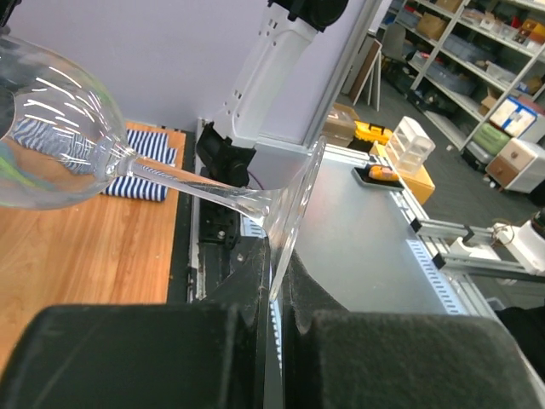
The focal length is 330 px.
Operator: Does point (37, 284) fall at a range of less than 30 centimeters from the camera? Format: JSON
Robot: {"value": false}
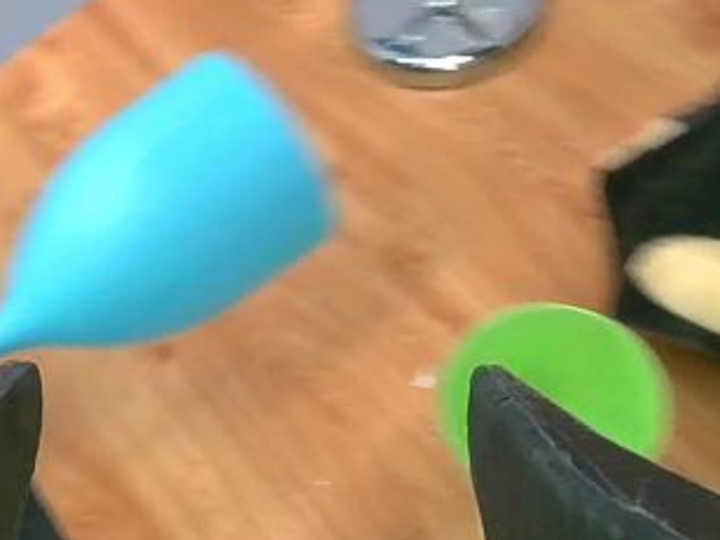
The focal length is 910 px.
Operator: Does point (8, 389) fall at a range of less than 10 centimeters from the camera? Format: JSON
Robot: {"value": false}
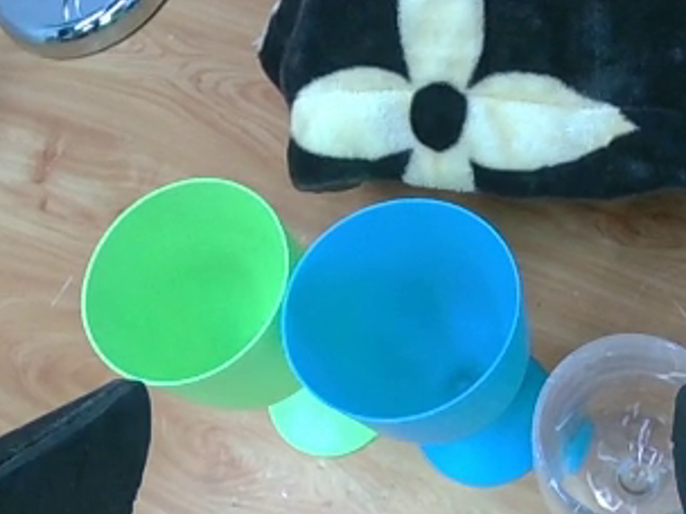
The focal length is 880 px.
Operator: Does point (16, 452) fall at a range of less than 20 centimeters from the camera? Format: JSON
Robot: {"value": true}
